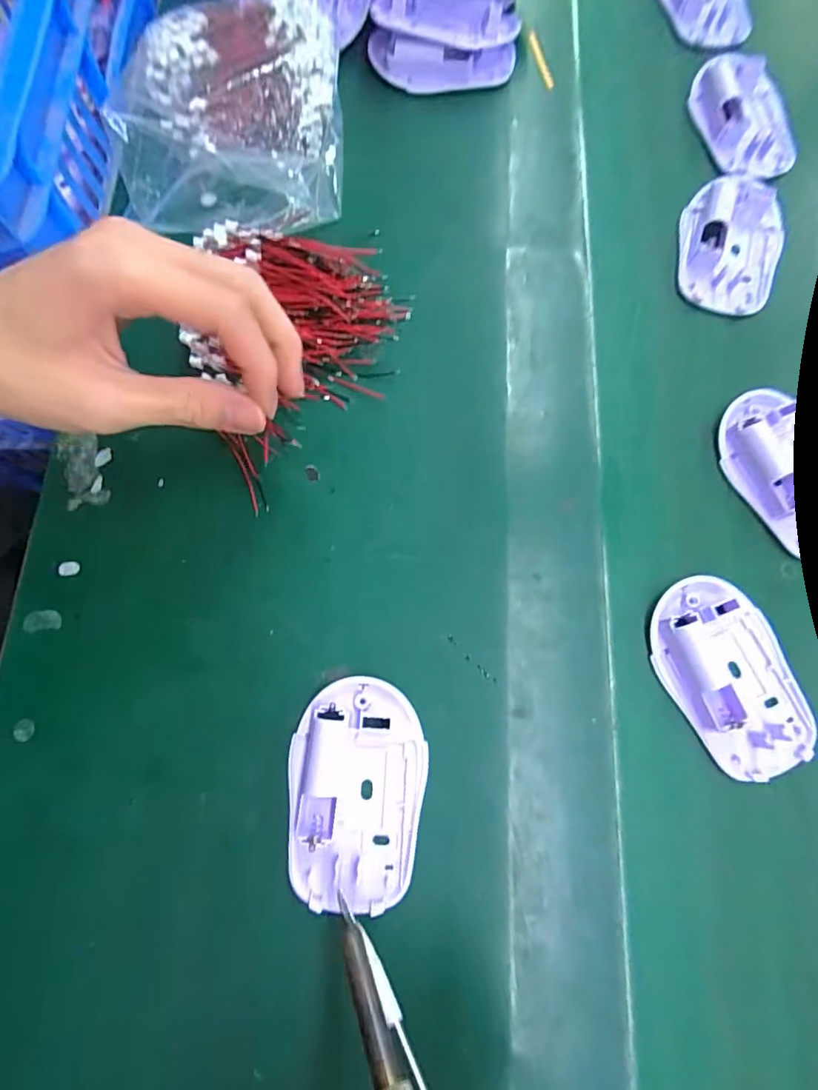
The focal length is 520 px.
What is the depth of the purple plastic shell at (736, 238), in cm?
32.3
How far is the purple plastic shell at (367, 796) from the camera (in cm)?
24.0
